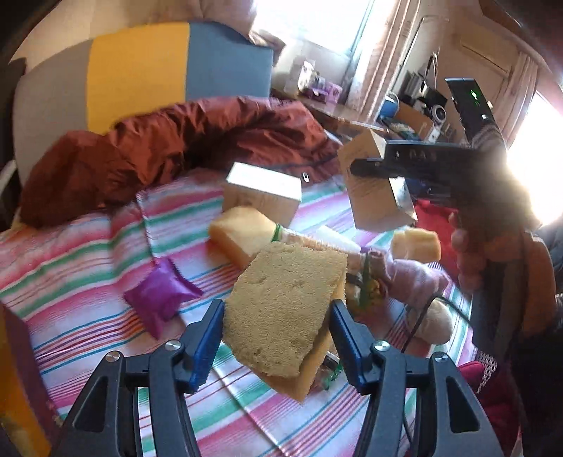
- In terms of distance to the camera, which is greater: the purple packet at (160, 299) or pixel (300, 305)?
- the purple packet at (160, 299)
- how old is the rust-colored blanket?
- can't tell from the photo
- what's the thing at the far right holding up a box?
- a black handheld gripper
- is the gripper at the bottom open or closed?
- It's open, with its two black fingers spread apart.
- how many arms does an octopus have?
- eight
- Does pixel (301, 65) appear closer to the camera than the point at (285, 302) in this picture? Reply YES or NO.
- NO
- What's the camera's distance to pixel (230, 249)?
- around 22.8 cm
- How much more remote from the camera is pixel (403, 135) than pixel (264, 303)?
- around 121.6 cm
